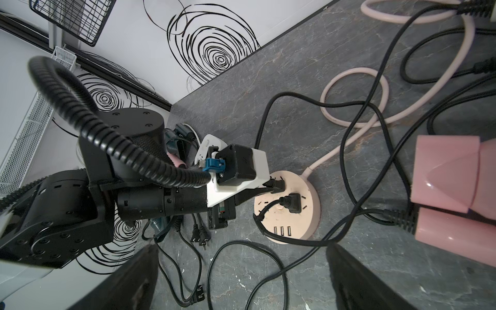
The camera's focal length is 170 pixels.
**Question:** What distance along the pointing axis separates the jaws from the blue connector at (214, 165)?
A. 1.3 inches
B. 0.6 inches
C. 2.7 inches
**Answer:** C

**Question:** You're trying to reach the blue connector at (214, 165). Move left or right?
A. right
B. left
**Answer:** B

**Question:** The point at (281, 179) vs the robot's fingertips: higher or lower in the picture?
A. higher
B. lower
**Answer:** A

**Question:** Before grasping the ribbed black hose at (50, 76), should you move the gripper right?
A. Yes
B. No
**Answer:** B

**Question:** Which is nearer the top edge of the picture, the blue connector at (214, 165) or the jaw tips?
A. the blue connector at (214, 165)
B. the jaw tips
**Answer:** A

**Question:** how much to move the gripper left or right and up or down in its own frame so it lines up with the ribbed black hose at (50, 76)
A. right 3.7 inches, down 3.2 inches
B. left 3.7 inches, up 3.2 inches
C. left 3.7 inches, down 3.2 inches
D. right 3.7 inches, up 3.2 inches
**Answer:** B

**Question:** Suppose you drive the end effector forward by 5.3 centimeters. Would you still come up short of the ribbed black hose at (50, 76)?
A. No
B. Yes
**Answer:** A

